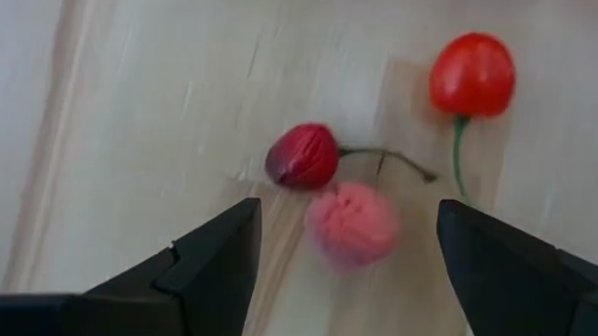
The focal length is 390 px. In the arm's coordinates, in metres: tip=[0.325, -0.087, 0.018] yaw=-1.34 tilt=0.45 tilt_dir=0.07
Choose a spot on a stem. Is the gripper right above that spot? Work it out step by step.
Stem: pixel (428, 177)
Going straight down, the gripper lands at: (351, 215)
Gap right in the picture ≈ 0.027 m
Gap up in the picture ≈ 0.011 m
Picture right, in the arm's axes = (cos(yaw), sin(yaw)) = (cos(-1.34), sin(-1.34)) = (0.229, -0.973)
Picture up, in the arm's axes = (-sin(yaw), cos(yaw)) = (0.973, 0.229)
Move = gap right × picture right + gap up × picture up = 0.027 × (0.229, -0.973) + 0.011 × (0.973, 0.229) = (0.017, -0.024) m
Goal = tip + move = (0.325, -0.087) + (0.017, -0.024) = (0.342, -0.111) m
Distance to move = √(0.017² + (-0.024)²) = 0.029 m
Lined up (within 0.02 m)? 0.029 ≥ 0.02, so no
